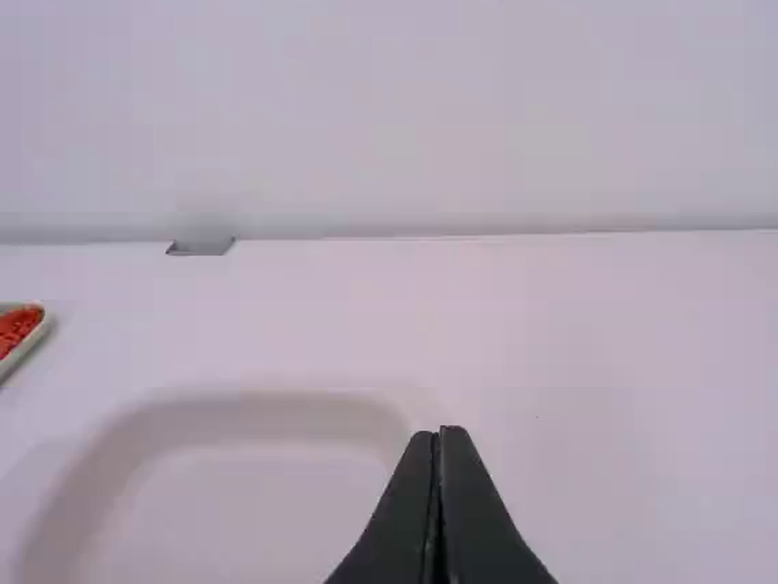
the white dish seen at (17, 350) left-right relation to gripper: left
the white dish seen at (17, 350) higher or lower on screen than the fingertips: higher
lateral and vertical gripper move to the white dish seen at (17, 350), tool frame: 32.5 centimeters left, 16.5 centimeters down
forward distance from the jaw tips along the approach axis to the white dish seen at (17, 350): 26.4 centimeters
